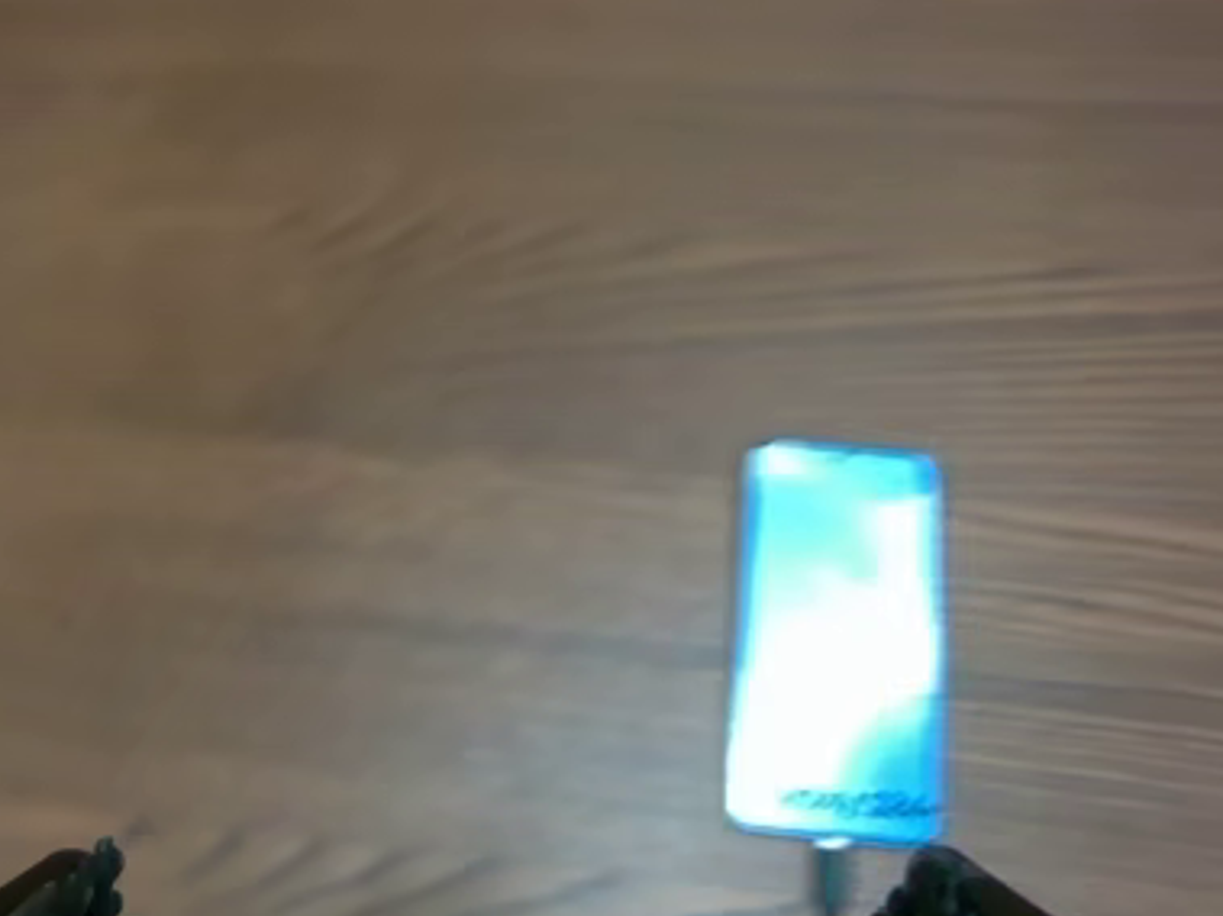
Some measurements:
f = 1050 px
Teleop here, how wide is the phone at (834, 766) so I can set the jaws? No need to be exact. The phone at (834, 766): about 8 centimeters.
